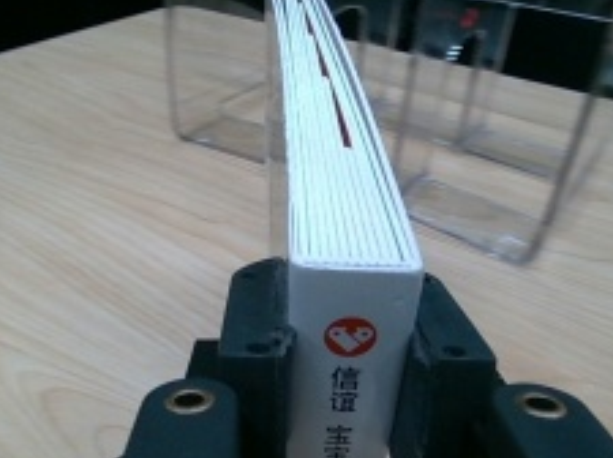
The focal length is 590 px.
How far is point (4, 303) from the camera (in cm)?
26.3
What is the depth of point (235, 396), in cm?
7.2
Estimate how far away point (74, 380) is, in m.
0.228
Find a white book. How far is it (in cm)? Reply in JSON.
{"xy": [352, 252], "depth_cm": 7.4}
